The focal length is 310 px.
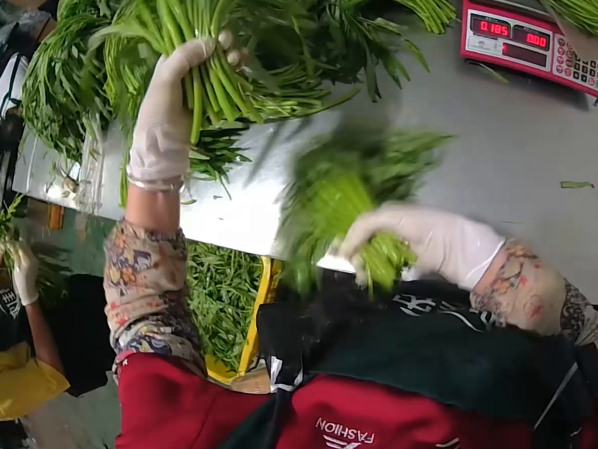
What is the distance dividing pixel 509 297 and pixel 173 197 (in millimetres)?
327

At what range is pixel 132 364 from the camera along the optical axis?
0.764 ft

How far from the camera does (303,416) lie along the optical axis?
18.2 centimetres

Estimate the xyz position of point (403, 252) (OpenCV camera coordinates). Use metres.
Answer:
(0.097, 0.027, 0.279)

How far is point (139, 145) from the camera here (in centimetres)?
24.6

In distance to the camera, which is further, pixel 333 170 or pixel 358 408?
pixel 333 170

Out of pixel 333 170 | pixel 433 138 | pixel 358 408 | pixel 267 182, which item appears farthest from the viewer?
pixel 267 182

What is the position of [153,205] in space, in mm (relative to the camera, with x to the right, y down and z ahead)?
(-140, -18, 275)

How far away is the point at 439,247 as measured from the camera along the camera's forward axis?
0.832ft

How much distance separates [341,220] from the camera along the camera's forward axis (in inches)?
12.29

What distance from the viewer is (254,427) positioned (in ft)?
0.58

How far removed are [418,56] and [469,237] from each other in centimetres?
38.3

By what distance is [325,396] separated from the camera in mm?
191

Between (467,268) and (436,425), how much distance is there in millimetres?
144

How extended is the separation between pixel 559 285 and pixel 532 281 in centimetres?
3.1

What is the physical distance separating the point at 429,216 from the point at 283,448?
0.22 metres

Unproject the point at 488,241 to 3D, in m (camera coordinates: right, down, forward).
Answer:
(0.163, 0.015, 0.233)

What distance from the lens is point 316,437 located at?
0.546ft

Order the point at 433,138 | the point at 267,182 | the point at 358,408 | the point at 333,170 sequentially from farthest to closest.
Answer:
the point at 267,182 > the point at 433,138 > the point at 333,170 > the point at 358,408

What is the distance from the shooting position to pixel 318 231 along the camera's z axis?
1.123 feet

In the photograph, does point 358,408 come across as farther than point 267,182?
No

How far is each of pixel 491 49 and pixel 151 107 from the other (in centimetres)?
50.6
